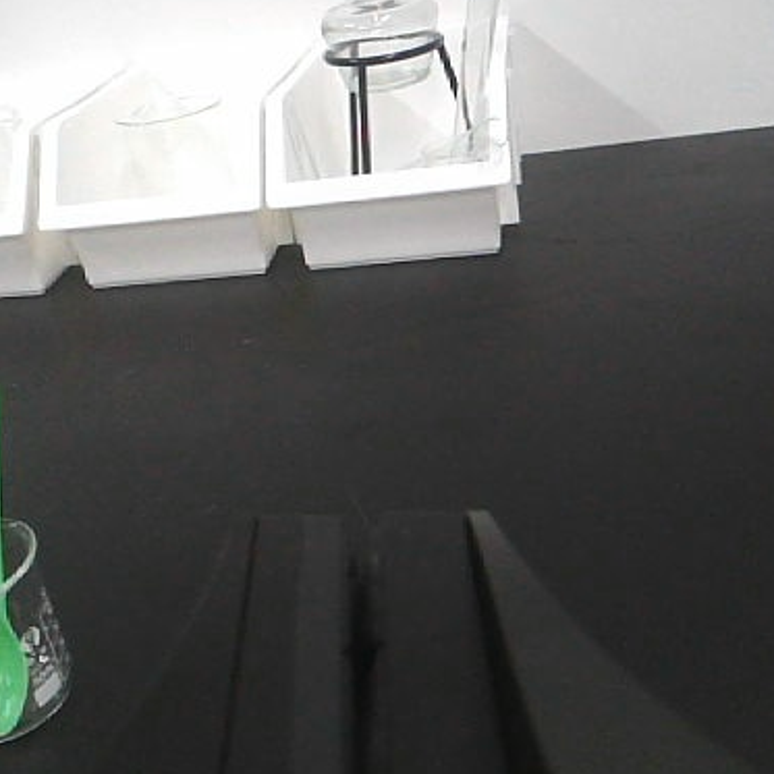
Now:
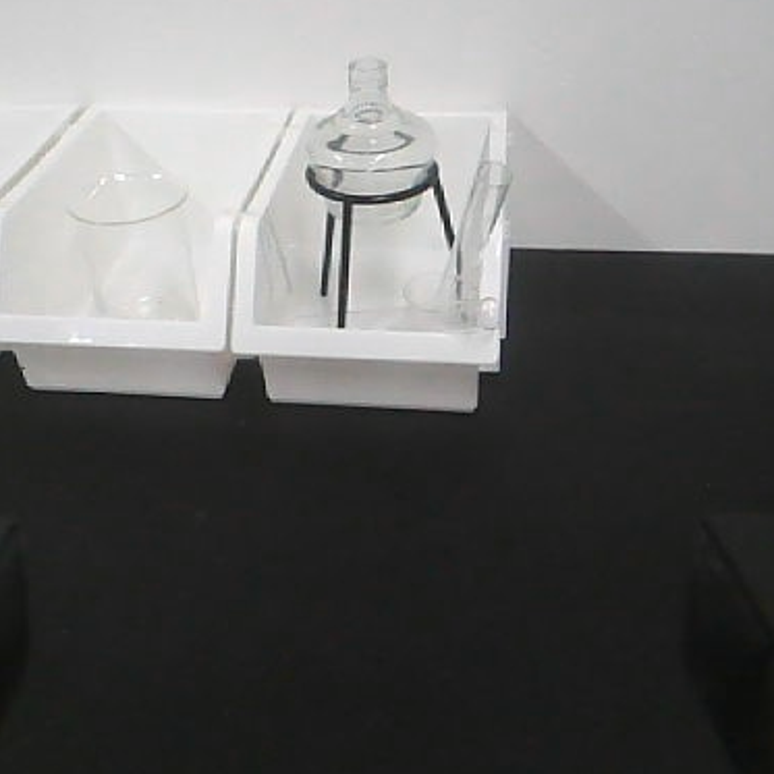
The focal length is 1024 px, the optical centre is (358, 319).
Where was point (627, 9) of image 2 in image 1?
out of view
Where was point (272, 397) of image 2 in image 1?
[311, 265]
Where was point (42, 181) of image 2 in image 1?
[91, 107]
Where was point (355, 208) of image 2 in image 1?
[369, 72]
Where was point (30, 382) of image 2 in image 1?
[92, 281]
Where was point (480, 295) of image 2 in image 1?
[487, 119]
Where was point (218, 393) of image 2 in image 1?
[262, 268]
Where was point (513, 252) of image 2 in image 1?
[532, 155]
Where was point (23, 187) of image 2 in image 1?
[75, 109]
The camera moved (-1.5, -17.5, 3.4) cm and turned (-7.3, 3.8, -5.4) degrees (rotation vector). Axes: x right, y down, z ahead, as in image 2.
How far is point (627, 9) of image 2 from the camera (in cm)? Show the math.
Match in image 1: out of view, so can't triangulate
Depth ≈ 68.3 cm
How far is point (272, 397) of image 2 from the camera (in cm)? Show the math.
Match in image 1: (311, 265)
Lens distortion: small
Without the rotation = (311, 265) rotated by (7.3, -3.8, 5.4) degrees = (253, 125)
Shift in y = 125 - 397 = -272 px
Pixels from centre = 125 - 319 = -194 px
Depth = (focal length · move down - pixels from centre · move ahead) / shift = (1024 · (-17.5) - (-194) · 3.4) / (-272) = (-17920 - (-659.6)) / (-272) = -17260.4 / (-272) = 63.5 cm
